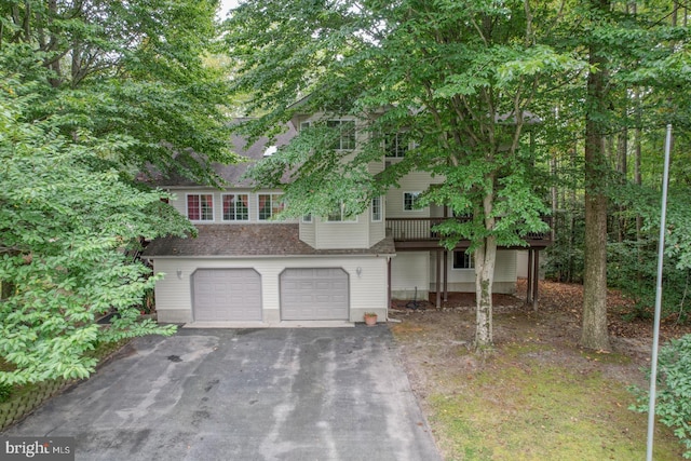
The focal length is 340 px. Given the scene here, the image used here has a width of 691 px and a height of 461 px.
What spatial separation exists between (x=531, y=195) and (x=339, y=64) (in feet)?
18.5

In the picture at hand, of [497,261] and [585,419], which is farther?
[497,261]

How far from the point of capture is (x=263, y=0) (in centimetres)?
912

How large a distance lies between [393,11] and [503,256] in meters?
11.8

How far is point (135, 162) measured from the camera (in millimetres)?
11883

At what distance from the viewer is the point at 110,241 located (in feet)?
16.5

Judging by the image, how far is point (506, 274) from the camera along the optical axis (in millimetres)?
16000

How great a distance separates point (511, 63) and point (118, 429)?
10.1m

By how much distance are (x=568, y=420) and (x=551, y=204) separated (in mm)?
15489

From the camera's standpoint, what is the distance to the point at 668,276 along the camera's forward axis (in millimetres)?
11133

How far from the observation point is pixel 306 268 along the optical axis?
13.0m

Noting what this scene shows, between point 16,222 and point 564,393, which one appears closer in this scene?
point 16,222

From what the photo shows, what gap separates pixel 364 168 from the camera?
31.9 ft

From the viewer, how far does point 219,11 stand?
1759 cm

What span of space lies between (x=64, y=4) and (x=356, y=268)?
12851mm

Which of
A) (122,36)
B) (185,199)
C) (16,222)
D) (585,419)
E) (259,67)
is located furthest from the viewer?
(185,199)

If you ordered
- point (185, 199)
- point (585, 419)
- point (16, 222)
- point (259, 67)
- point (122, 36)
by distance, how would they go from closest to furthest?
point (16, 222), point (585, 419), point (259, 67), point (122, 36), point (185, 199)

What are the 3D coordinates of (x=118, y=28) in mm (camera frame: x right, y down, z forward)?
(-7348, -6527, 11016)

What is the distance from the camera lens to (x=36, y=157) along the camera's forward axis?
5.44 metres

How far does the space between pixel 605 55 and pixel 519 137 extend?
8.46 feet

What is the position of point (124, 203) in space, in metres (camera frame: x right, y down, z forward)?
(-4.09, -0.50, 6.30)

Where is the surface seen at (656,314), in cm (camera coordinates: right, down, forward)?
(459, 124, 502)
